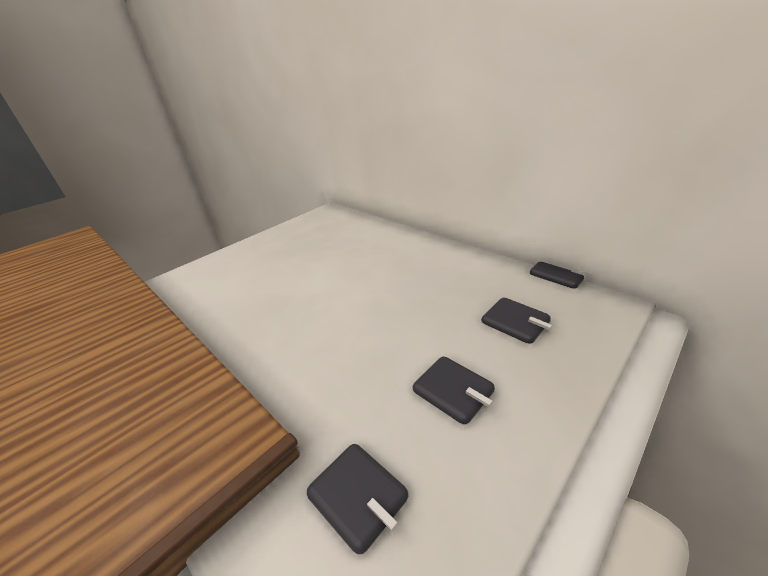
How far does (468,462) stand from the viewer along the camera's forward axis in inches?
12.11

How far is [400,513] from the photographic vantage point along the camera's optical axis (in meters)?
0.279

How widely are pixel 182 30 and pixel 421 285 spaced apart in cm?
101.5

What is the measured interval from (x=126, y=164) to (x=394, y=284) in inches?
49.79

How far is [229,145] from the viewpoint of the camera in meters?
1.085

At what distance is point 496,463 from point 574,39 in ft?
1.474

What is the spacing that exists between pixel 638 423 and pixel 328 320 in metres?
0.362

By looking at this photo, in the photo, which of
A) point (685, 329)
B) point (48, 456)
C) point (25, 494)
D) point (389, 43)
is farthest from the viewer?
point (389, 43)

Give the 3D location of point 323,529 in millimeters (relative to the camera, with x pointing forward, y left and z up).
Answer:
(274, 47, -189)

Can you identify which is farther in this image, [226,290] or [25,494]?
[226,290]

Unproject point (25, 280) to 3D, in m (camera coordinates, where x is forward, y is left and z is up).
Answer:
(0.597, 0.610, 0.013)

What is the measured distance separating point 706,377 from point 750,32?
1.263 ft

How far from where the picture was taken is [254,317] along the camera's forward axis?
0.503 meters

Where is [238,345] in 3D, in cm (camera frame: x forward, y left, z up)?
(45.7, 19.0, -7.5)

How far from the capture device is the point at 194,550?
0.269 meters

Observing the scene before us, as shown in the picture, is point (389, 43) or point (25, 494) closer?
point (25, 494)

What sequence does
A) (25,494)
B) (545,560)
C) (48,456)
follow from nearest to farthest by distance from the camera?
(545,560)
(25,494)
(48,456)

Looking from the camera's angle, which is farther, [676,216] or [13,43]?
[13,43]

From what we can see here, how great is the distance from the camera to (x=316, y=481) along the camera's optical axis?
0.296 meters

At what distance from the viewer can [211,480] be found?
0.939 ft

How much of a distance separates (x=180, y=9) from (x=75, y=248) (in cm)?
68.9

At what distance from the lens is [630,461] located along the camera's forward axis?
30.6 cm

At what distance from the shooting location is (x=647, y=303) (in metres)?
0.457
